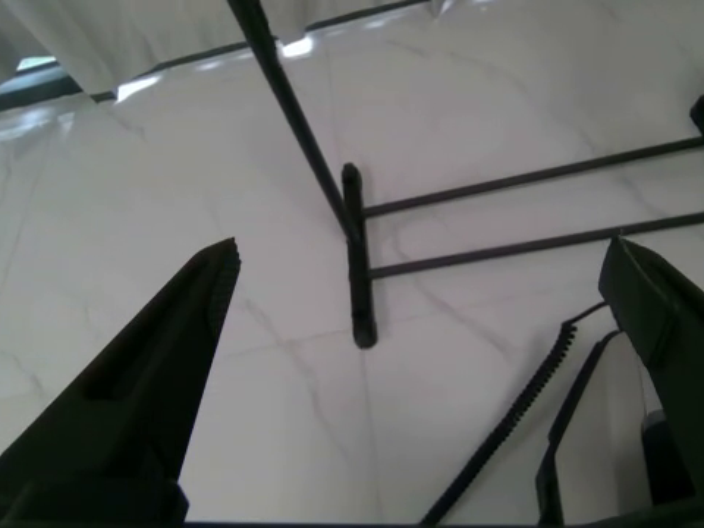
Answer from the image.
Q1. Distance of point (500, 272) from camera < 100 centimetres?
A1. yes

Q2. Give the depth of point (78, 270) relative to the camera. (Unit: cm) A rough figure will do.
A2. 111 centimetres

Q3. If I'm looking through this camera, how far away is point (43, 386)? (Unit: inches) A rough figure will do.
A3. 38 inches

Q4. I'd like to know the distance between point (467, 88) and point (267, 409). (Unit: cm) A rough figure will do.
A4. 83 centimetres

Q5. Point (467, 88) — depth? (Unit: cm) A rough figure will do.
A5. 111 centimetres

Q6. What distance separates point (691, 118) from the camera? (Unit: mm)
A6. 921 millimetres

